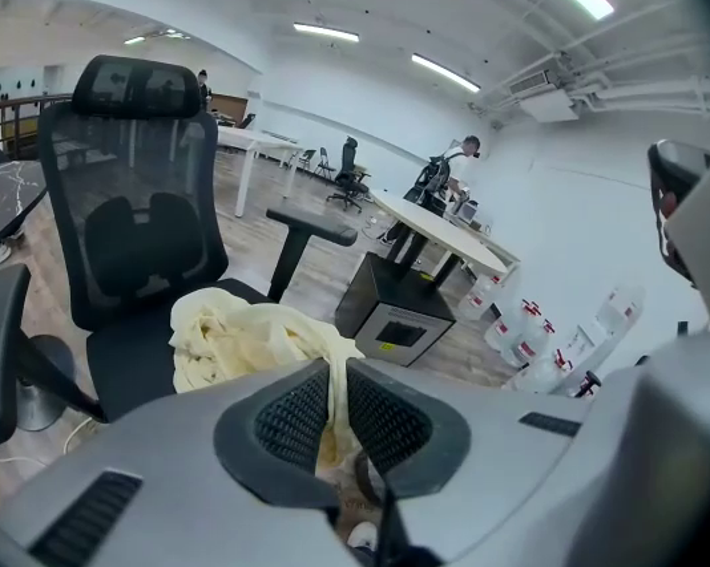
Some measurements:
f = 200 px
How far from pixel 309,177 is pixel 367,325 (meters)? Number only. 5.2
Report the depth value at pixel 309,177. [meters] Number only. 4.9
Work out how far pixel 230,122 is from the camera's viewpoint. [meters] Number only. 4.0
How far does pixel 379,198 lie from the point of view of this shot (meters)? Number only. 1.1
is pixel 396,108 further away than 2 metres from cam
(yes/no) yes
How far away does pixel 426,266 sit from the point where this was shot (meters)? Number only. 3.0
